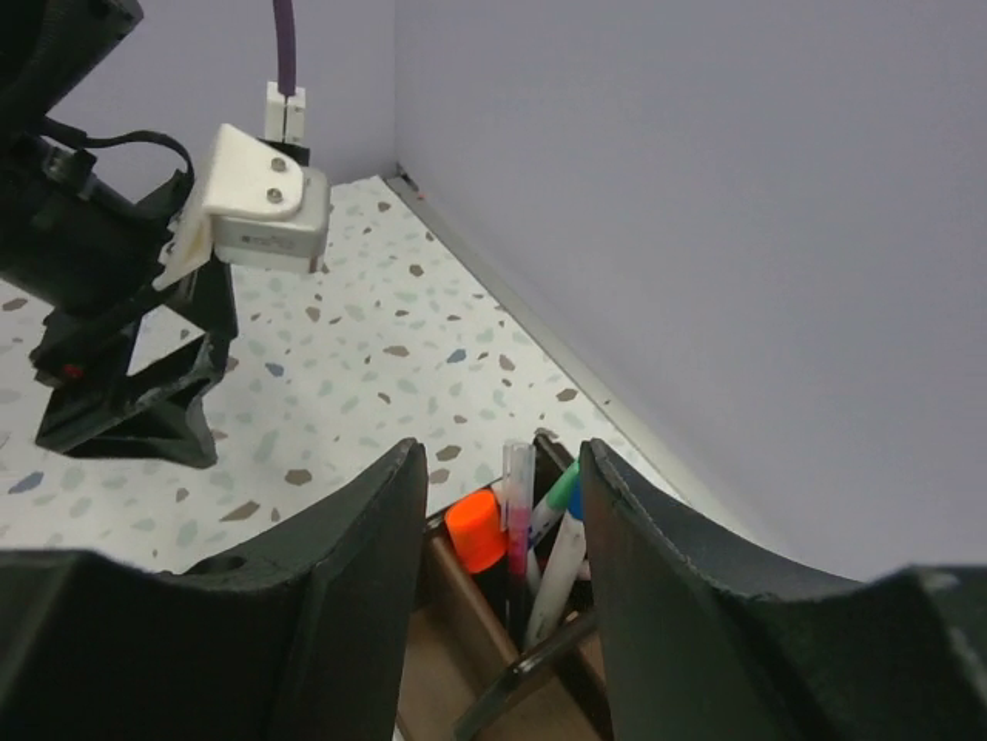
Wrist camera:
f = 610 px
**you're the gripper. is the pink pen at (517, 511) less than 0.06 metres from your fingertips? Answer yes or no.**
no

